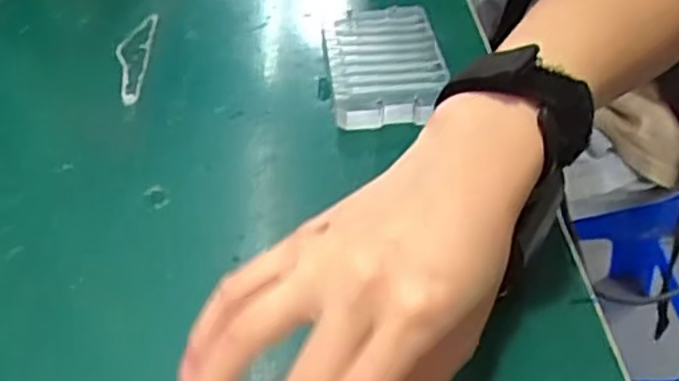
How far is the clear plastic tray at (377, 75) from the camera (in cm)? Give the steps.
Edges: (327, 69), (448, 69)
Physical size ≈ 7.4 cm
Size in pixels = 448 - 327 = 121 px
Focal length ≈ 800 px
Depth = focal length × physical size / size in pixels = 800 × 7.4 / 121 = 48.9 cm
